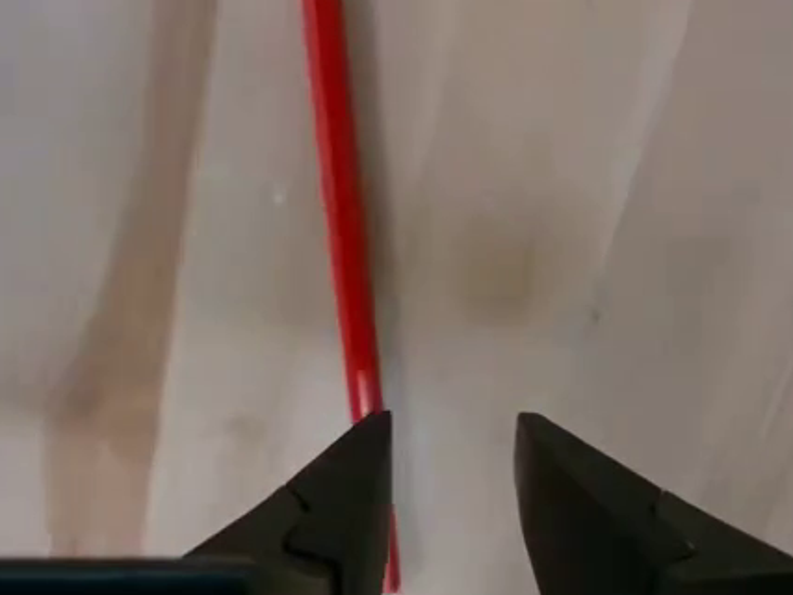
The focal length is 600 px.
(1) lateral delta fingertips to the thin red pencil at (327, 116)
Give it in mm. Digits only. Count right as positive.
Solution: -25
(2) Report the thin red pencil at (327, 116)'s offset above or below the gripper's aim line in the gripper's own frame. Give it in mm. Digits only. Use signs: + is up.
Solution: 56
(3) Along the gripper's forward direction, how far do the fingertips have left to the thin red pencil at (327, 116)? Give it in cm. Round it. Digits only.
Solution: 2
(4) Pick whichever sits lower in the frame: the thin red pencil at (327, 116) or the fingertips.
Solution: the fingertips
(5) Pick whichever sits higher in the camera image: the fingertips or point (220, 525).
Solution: the fingertips
